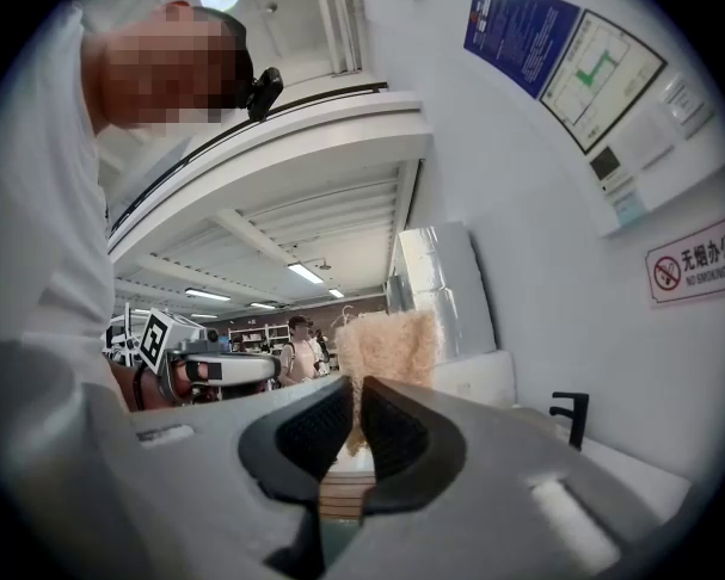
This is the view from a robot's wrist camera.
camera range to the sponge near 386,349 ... 0.112 metres.
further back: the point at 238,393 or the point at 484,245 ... The point at 484,245.
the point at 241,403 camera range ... 0.062 metres.
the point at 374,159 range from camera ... 1.147 metres.
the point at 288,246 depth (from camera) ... 2.842 metres.
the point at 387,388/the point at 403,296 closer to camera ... The point at 387,388.
